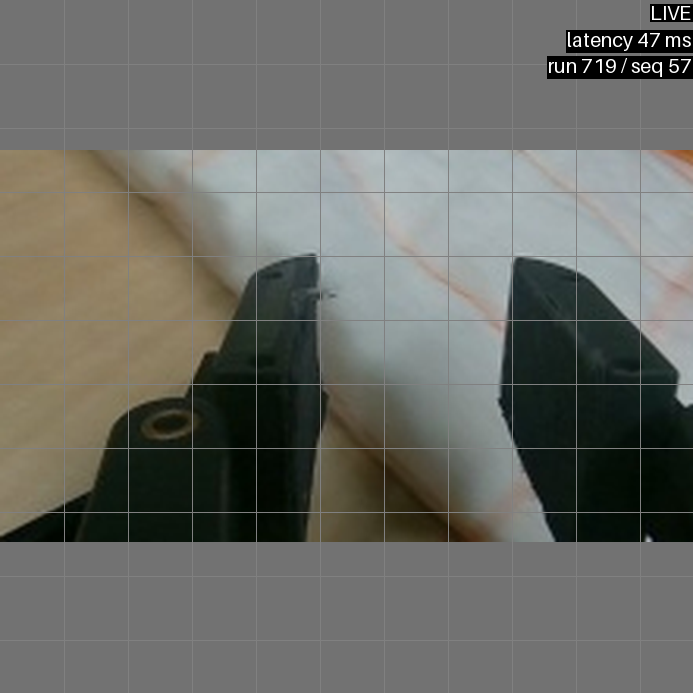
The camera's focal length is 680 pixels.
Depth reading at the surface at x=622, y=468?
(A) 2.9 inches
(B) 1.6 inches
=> (A)
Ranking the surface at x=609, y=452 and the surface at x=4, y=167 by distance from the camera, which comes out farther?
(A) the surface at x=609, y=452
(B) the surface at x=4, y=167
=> (B)
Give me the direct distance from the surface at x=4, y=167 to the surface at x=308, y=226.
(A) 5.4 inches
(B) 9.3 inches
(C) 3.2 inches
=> (C)
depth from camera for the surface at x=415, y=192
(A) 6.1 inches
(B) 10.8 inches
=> (A)
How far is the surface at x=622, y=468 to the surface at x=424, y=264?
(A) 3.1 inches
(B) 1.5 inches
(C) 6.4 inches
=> (A)
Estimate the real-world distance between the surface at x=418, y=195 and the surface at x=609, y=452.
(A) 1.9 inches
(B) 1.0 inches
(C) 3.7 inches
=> (C)
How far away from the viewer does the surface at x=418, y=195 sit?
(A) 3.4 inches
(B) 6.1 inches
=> (B)
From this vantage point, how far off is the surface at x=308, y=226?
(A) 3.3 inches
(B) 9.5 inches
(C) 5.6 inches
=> (C)
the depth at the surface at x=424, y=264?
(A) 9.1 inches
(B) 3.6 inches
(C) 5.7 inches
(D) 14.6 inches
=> (C)
